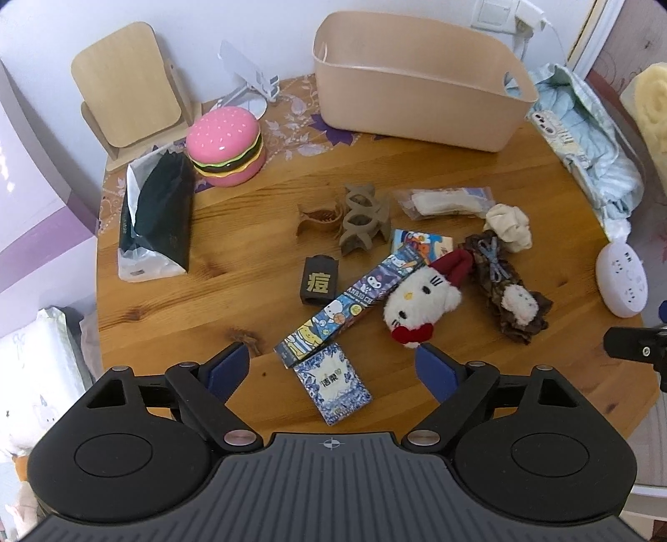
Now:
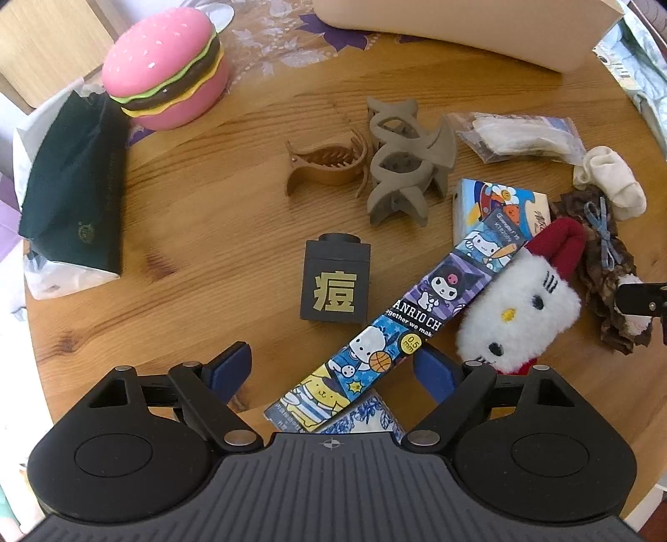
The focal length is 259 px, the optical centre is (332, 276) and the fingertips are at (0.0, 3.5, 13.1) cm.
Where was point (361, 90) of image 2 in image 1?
[345, 174]
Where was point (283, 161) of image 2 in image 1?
[295, 216]
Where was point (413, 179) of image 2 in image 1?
[365, 229]
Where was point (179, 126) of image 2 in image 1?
[232, 186]
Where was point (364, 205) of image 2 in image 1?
[338, 243]
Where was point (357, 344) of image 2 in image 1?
[328, 309]
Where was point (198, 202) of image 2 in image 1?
[244, 235]
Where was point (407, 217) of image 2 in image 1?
[363, 251]
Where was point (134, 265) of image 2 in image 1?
[198, 267]
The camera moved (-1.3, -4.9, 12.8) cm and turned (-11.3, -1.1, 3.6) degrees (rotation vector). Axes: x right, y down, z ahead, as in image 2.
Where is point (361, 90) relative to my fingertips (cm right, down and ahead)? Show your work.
In image 1: (345, 174)
Lens distortion: too large to triangulate
Depth by eye ≈ 16.5 cm
Right of the camera ≈ 2.3 cm
Down from the camera ≈ -14.7 cm
Offset = (right, down, depth) − fingertips = (2.3, -14.7, 16.5) − (0.0, 3.5, 13.1) = (2.3, -18.2, 3.4) cm
Would the fingertips close on that exact spot? no
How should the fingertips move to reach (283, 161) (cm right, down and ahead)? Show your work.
In image 1: (295, 216)
Lens distortion: small
Corrected for the turn = (295, 216) rotated by (11.3, 1.1, -3.6) degrees = (292, 162)
Disparity in x = 292 − 283 = 9 px, too small to triangulate
Depth by eye ≈ 15.9 cm
Right of the camera ≈ -3.3 cm
Down from the camera ≈ -7.7 cm
Offset = (right, down, depth) − fingertips = (-3.3, -7.7, 15.9) − (0.0, 3.5, 13.1) = (-3.3, -11.2, 2.8) cm
Would the fingertips close on that exact spot? no
